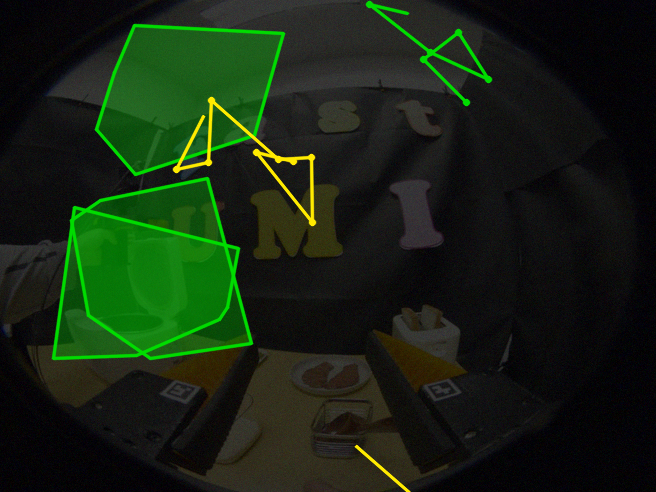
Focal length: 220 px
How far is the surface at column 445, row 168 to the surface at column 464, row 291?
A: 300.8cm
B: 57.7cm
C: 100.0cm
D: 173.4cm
B: 57.7cm
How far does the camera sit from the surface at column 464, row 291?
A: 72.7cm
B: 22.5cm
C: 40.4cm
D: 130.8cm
A: 72.7cm
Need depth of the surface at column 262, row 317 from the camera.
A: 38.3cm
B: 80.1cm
B: 80.1cm
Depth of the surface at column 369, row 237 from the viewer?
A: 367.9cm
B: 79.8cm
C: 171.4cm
B: 79.8cm
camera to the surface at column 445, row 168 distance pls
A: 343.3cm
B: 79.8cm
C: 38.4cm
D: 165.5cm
B: 79.8cm
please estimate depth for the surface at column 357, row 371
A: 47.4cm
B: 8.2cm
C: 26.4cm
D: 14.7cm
A: 47.4cm
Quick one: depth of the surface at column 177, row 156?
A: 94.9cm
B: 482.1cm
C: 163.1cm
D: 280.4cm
A: 94.9cm
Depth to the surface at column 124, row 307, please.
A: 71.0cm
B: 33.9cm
A: 71.0cm
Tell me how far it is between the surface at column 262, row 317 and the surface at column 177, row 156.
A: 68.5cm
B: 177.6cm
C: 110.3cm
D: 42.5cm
C: 110.3cm
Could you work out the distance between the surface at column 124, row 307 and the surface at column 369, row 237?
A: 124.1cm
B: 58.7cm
A: 124.1cm
